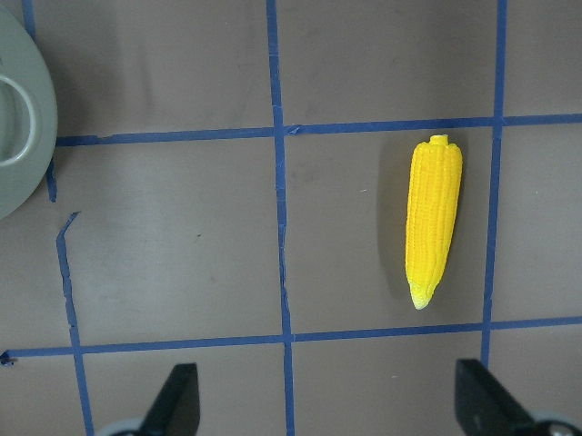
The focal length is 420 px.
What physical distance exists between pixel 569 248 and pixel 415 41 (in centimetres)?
29.9

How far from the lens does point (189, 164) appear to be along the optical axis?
451 mm

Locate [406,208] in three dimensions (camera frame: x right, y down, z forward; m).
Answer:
(0.127, -0.012, 0.471)

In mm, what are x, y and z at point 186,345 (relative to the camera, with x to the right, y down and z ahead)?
(-123, 148, 495)

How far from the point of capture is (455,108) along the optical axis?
45.1 centimetres

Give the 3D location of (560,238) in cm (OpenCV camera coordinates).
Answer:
(31.1, 2.2, 48.7)

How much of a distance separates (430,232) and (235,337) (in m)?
0.250

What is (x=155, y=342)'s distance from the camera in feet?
1.615

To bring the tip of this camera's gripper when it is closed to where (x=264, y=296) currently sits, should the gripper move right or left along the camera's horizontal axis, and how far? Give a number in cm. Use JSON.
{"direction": "left", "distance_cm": 4.4}

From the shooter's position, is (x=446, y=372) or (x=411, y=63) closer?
(x=411, y=63)

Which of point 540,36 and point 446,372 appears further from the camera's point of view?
point 446,372

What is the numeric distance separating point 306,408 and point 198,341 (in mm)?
158

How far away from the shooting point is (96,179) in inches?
17.72

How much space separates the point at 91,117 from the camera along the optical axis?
1.433 ft

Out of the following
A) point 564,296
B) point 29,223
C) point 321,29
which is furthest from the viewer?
point 564,296

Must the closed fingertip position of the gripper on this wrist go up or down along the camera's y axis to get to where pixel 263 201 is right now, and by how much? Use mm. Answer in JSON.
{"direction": "up", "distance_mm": 78}

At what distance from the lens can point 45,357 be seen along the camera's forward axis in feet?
1.608

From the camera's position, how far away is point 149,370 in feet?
1.637

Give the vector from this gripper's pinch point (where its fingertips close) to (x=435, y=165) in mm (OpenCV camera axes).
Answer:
(130, -111, 259)

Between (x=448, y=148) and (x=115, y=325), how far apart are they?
413 mm

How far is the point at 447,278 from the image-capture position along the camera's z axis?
49.1cm

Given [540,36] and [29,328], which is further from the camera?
[29,328]

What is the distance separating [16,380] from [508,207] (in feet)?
1.983

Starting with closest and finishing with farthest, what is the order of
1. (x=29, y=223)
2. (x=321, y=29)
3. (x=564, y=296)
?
(x=321, y=29)
(x=29, y=223)
(x=564, y=296)

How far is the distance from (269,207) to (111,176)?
0.172 m

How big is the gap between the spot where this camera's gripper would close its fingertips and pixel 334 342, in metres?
0.355

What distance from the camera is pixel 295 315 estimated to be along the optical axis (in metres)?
0.492
